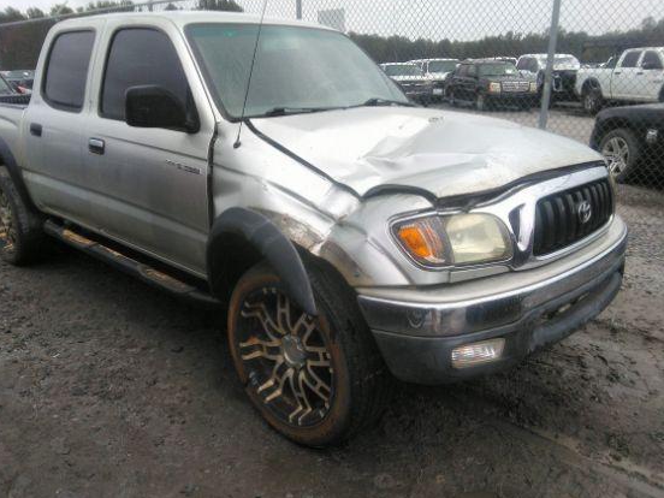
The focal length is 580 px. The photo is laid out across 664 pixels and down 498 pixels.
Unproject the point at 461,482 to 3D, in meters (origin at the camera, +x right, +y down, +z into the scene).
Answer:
(0.52, 0.95, 2.35)

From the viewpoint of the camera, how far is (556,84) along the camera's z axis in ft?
31.2

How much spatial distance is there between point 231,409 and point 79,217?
1879 millimetres

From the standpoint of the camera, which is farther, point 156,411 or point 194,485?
point 156,411

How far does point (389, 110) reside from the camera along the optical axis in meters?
3.19

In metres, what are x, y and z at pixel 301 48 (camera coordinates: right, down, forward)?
(-0.18, -1.16, 3.35)

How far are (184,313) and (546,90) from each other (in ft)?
13.3

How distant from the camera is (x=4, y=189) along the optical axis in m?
4.49

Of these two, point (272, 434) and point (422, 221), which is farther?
point (272, 434)

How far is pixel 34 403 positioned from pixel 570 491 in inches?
98.8

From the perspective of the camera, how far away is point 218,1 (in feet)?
26.1

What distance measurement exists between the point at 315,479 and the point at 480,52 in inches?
234

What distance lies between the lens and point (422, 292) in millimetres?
2028

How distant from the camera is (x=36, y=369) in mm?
3194

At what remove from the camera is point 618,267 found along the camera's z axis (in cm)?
277

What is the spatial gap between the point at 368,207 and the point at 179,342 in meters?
1.90

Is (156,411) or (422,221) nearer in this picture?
(422,221)

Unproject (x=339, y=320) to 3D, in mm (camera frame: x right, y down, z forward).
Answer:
(29, 266, 2148)

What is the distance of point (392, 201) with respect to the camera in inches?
82.7

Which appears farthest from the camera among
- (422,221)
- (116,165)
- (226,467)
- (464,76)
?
(464,76)

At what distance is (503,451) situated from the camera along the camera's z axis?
2524 millimetres

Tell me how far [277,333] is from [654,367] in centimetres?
212

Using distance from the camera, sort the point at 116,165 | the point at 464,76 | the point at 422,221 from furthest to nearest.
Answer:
the point at 464,76, the point at 116,165, the point at 422,221
